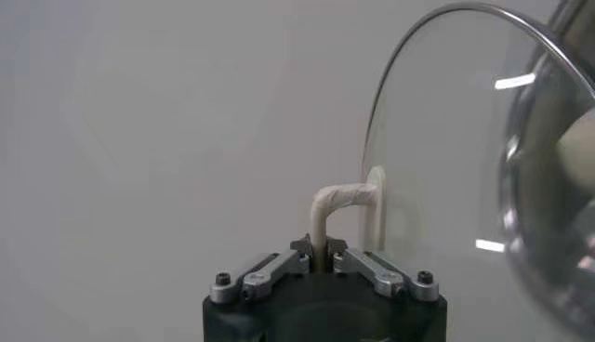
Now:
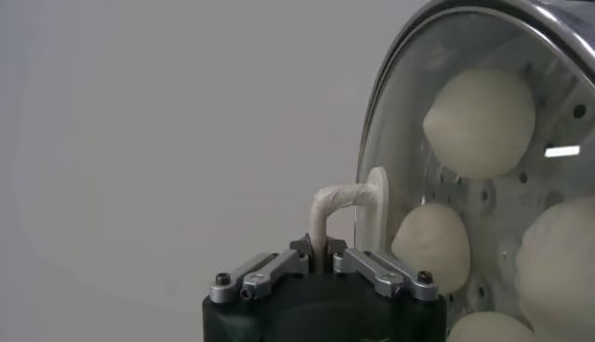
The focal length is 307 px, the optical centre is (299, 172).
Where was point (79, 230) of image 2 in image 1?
[224, 130]
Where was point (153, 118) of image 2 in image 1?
[299, 44]
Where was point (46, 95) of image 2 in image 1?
[217, 15]
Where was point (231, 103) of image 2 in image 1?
[369, 39]
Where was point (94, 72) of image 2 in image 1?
[256, 0]
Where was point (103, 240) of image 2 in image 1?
[241, 142]
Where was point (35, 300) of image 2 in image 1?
[184, 180]
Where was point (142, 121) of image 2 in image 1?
[289, 45]
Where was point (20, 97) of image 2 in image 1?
[198, 15]
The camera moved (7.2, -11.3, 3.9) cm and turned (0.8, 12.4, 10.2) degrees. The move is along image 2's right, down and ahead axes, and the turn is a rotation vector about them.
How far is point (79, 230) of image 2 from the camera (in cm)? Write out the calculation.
In image 1: (224, 130)
Lens distortion: small
Without the rotation = (224, 130) rotated by (-0.8, -12.4, -10.2) degrees = (142, 152)
Disparity in y = 152 - 230 = -78 px
Pixels from centre = 152 - 172 = -20 px
Depth = (focal length · move down - pixels from centre · move ahead) / disparity = (307 · (-11.3) - (-20) · 3.9) / (-78) = (-3469.1 - (-78)) / (-78) = -3391.1 / (-78) = 43.5 cm
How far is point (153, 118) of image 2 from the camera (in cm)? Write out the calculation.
In image 1: (299, 44)
Lens distortion: small
Without the rotation = (299, 44) rotated by (-0.8, -12.4, -10.2) degrees = (209, 53)
Disparity in y = 53 - 118 = -65 px
Pixels from centre = 53 - 172 = -119 px
Depth = (focal length · move down - pixels from centre · move ahead) / disparity = (307 · (-11.3) - (-119) · 3.9) / (-65) = (-3469.1 - (-464.1)) / (-65) = -3005 / (-65) = 46.2 cm
